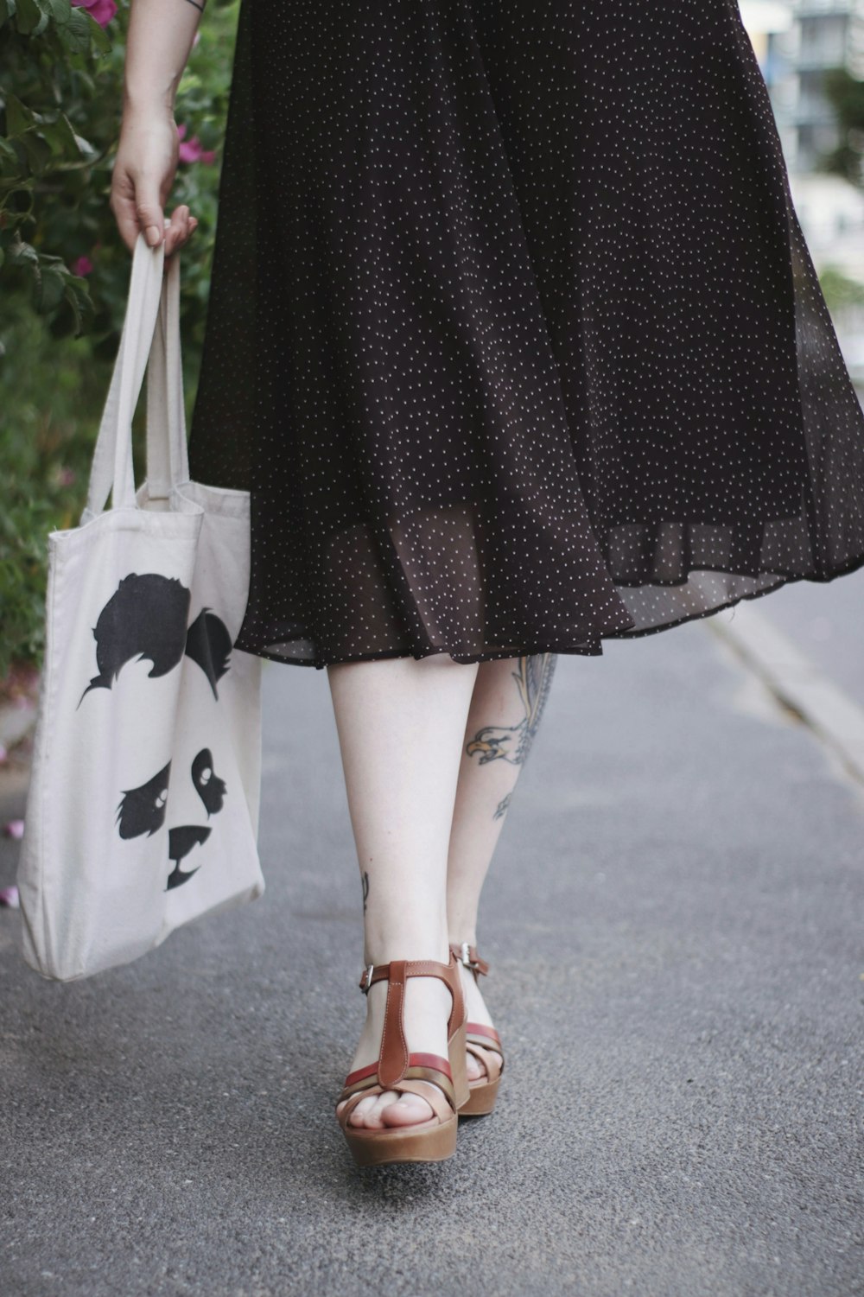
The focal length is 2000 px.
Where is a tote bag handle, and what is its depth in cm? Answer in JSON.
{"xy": [126, 388], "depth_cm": 176.2}
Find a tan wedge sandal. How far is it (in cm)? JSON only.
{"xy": [409, 1074], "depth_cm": 161.5}
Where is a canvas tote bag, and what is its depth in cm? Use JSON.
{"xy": [142, 685], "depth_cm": 173.9}
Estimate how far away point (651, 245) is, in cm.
176.7
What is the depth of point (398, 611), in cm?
163.3
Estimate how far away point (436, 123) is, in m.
1.653
